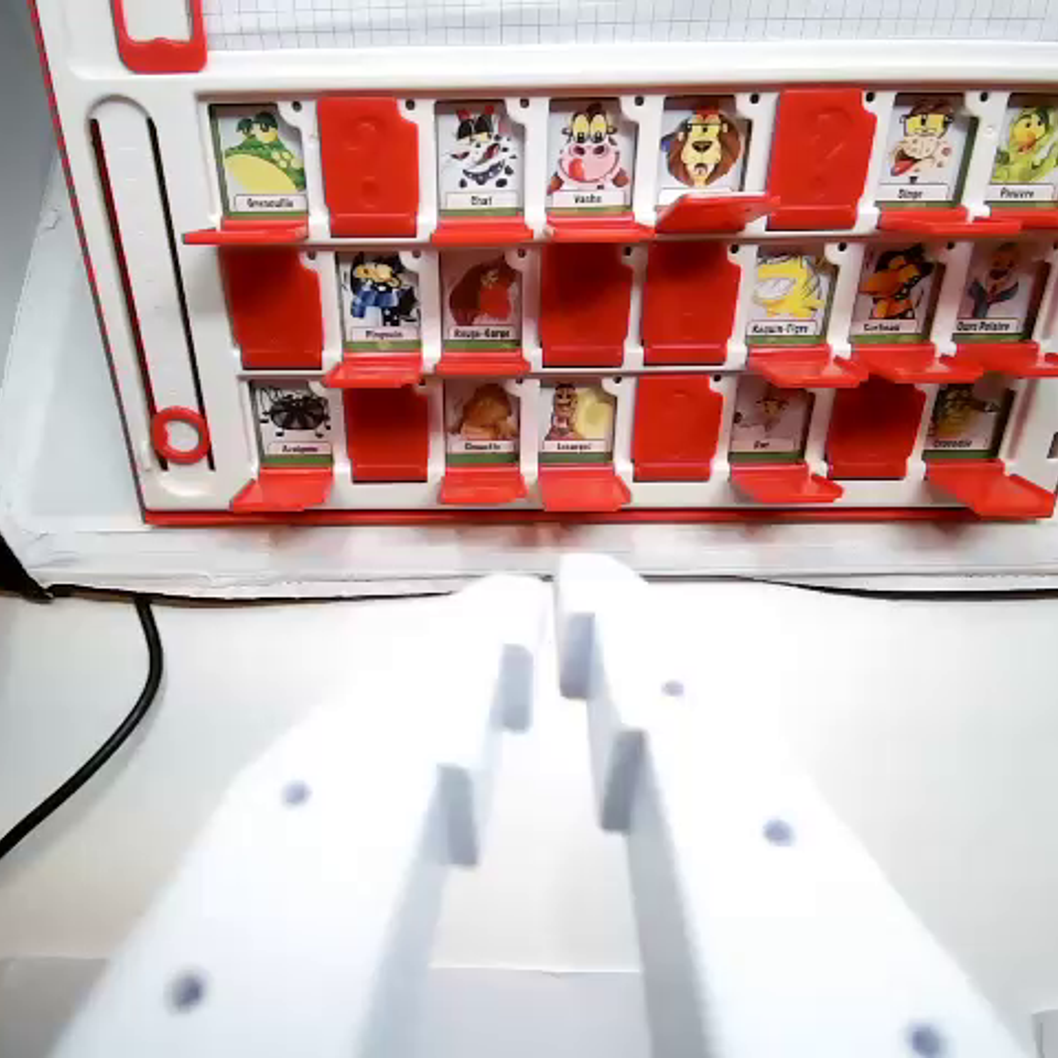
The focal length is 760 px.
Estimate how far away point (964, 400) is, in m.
0.254
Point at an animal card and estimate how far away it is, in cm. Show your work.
Location: (258, 155)
Endpoints: (217, 162), (302, 157)
Size in the image = sqrt((302 - 217)**2 + (162 - 157)**2) = 85 px
True size ~ 2.5 cm
Depth = focal length * true size / size in the image = 760 * 2.5 / 85 = 22.4 cm
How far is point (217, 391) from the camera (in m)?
0.249
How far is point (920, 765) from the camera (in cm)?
25.6
